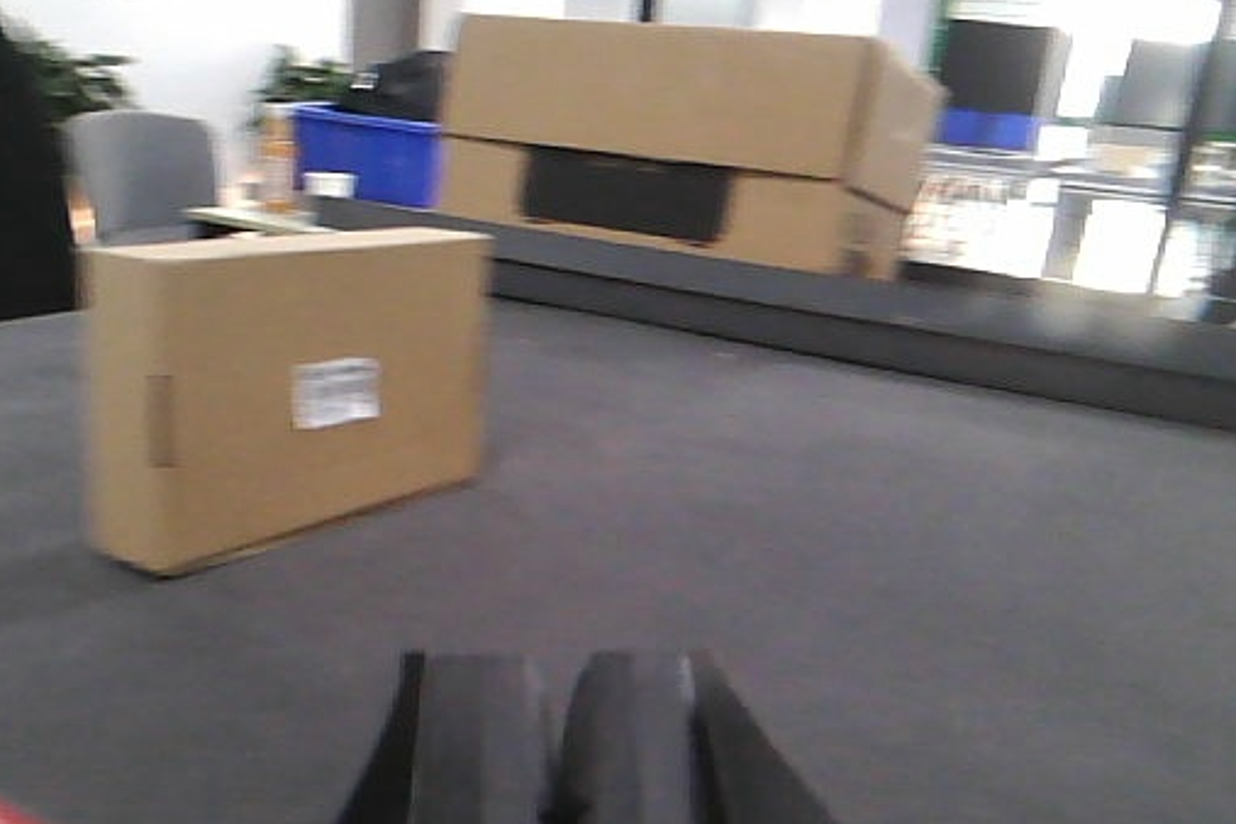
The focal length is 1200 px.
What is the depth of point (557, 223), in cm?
130.2
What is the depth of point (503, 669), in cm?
11.0
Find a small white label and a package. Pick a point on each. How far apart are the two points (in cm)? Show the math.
Small white label: at (335, 391), depth ≈ 61.0 cm
Package: at (286, 391), depth ≈ 58.6 cm
Difference across the image ≈ 1.9 cm
Depth difference = 61.0 - 58.6 = 2.4 cm
Straight-line distance = √(difference across the image² + depth difference²) = √(1.9² + 2.4²) = 3.1 cm
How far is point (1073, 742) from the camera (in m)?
0.478
